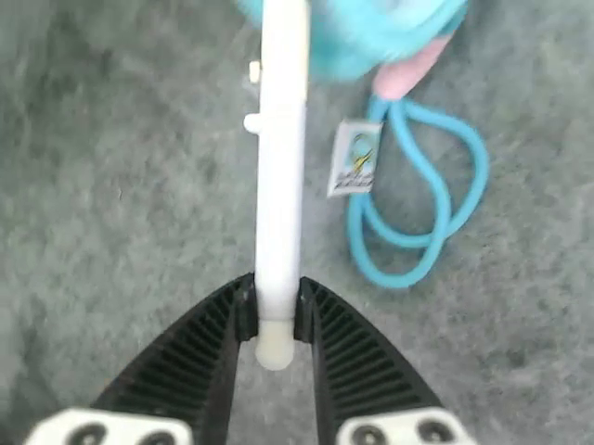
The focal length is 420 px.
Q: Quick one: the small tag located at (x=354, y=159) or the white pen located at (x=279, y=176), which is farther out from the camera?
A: the small tag
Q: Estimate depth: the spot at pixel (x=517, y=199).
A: 203 millimetres
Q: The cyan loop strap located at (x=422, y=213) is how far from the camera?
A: 198 millimetres
